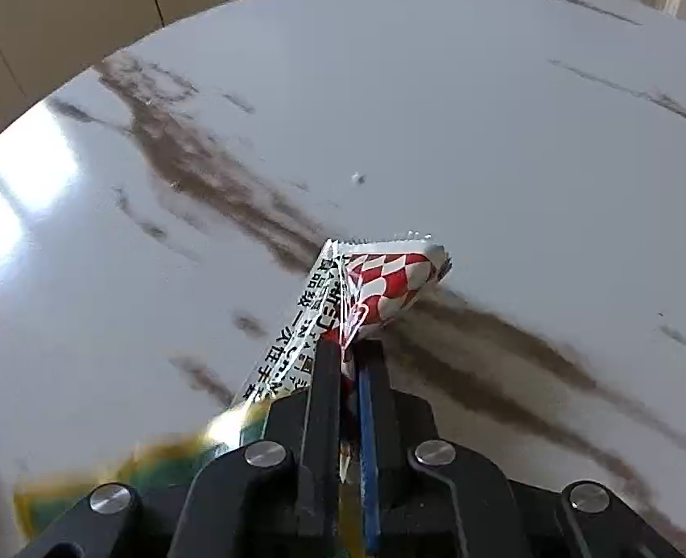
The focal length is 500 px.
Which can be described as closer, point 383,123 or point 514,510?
point 514,510

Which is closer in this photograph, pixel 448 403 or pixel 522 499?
pixel 522 499

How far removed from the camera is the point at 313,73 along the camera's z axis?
0.199m

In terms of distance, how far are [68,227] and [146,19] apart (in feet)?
3.867

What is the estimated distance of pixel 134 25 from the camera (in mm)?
1056

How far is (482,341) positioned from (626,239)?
0.208 ft

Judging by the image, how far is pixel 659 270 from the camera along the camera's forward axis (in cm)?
13.9

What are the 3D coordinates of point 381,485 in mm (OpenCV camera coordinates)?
(6, 35, 79)

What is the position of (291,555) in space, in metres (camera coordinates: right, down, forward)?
(-0.008, 0.045, 0.071)

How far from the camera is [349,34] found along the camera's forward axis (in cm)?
21.3

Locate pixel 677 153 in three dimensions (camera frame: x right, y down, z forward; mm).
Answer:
(135, -47, 163)

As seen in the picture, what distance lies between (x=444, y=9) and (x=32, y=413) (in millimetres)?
250

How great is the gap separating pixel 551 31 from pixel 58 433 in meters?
0.264

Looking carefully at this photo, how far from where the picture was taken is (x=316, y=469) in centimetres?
8.1

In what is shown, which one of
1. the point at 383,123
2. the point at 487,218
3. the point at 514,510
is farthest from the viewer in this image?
the point at 383,123

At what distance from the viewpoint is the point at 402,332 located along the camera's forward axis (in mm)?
136

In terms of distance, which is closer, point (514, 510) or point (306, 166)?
point (514, 510)

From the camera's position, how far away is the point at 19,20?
2.605 feet

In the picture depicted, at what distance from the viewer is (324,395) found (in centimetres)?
10.0

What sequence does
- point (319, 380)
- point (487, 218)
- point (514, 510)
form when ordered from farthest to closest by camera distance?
point (487, 218) → point (319, 380) → point (514, 510)

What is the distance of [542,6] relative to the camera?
0.727 ft

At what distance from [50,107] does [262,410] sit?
193 mm

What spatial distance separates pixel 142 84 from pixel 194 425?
6.39 inches
